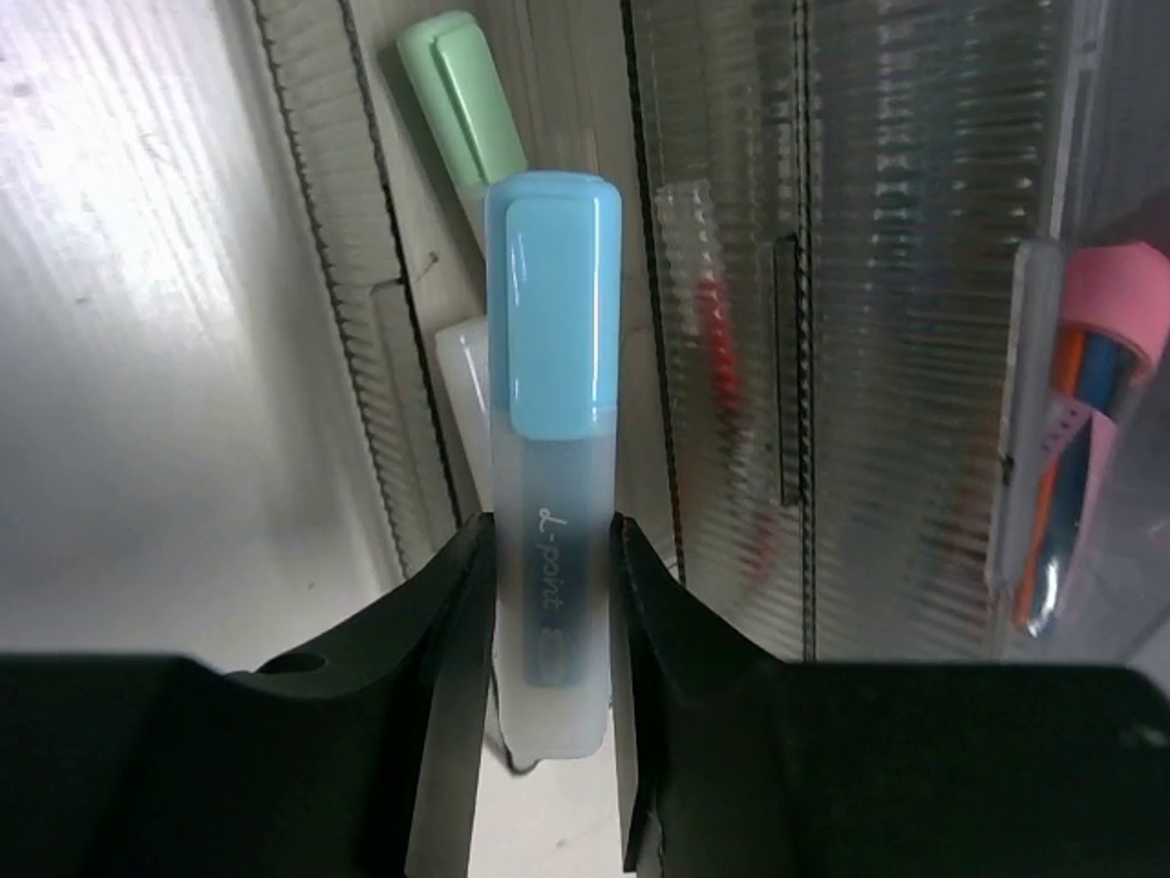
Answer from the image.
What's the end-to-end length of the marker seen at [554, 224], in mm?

119

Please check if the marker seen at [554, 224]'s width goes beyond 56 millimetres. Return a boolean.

False

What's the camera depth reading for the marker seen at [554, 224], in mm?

121

